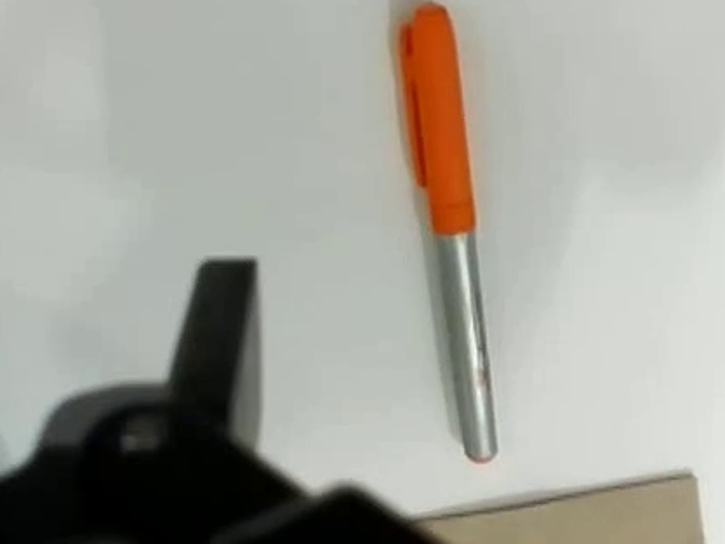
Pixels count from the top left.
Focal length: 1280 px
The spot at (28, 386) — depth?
392 mm
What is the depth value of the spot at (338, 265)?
379 mm
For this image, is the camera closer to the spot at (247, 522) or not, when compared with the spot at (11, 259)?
yes
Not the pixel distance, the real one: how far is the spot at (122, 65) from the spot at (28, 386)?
106 mm
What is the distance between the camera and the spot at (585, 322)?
390 mm
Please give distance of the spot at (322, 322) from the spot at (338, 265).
19 mm
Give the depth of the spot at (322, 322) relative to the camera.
387 mm
